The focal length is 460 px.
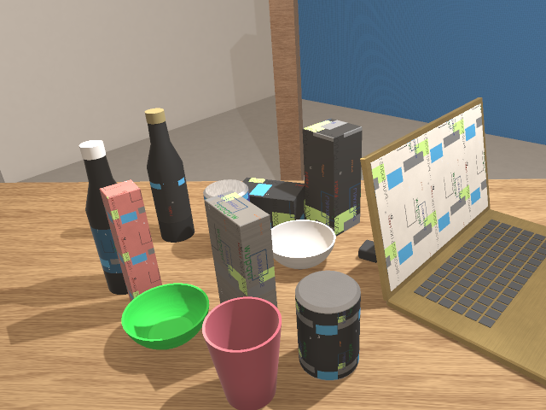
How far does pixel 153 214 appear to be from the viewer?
0.94 m

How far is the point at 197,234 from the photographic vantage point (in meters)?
0.86

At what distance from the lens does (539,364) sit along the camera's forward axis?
522 millimetres

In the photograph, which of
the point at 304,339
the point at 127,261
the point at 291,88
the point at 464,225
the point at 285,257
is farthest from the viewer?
the point at 291,88

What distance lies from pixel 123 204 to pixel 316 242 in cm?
32.7

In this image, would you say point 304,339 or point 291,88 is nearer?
point 304,339

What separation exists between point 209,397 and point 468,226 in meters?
0.52

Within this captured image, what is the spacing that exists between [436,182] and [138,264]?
17.68 inches

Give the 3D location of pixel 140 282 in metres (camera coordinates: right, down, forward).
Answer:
(-0.181, 0.106, 0.648)

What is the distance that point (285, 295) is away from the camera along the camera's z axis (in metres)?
0.69

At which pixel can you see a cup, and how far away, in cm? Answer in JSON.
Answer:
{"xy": [249, 366], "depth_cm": 47.0}

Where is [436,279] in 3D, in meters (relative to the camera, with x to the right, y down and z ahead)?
(0.240, 0.110, 0.670)

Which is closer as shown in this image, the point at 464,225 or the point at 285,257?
the point at 285,257

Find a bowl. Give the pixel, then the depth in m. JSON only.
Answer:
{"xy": [165, 315], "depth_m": 0.658}

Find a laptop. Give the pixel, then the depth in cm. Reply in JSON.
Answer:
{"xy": [480, 254], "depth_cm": 71.7}

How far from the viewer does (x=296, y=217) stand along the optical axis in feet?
2.66

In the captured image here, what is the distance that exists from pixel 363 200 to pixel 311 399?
486 millimetres

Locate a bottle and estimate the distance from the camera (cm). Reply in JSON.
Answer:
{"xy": [167, 181], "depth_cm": 78.3}

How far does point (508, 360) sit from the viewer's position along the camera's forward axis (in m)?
0.53

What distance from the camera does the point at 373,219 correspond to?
603 millimetres

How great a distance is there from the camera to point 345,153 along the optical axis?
0.76 meters
